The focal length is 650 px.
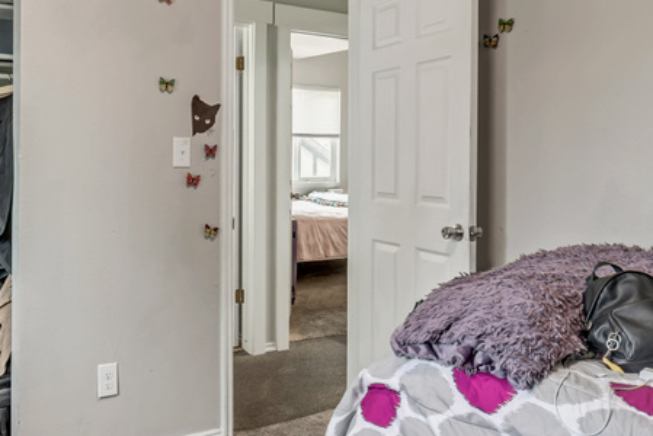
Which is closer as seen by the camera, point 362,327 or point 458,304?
point 458,304

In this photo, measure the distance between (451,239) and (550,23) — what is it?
0.85m

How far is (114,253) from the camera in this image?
2351 millimetres

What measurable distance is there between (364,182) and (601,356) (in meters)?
1.48

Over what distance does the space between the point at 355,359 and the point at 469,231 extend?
911 millimetres

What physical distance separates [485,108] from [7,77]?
1.93m

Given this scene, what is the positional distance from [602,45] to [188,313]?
5.81ft

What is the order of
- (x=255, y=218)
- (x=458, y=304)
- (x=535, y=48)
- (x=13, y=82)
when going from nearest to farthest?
(x=458, y=304) < (x=13, y=82) < (x=535, y=48) < (x=255, y=218)

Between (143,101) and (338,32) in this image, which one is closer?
(143,101)

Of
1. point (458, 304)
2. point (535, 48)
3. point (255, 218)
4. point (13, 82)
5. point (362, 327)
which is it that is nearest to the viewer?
point (458, 304)

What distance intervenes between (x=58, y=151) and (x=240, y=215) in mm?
1693

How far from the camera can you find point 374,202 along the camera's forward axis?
2943 millimetres

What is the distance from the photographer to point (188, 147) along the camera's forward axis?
249 cm

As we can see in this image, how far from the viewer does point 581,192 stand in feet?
8.04

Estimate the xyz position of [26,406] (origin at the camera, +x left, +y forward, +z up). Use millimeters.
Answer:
(1067, 2214, -667)

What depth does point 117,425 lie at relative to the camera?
2436 millimetres

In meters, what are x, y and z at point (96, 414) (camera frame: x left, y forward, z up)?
(0.87, 2.38, -0.73)

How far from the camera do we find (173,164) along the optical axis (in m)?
2.47

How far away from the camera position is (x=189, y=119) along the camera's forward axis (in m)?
2.49

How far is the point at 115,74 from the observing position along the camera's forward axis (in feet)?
7.50

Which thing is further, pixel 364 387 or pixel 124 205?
pixel 124 205

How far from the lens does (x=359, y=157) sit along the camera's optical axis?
2997 millimetres

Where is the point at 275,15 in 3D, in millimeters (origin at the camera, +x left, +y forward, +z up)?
(313, 3747, 1194)
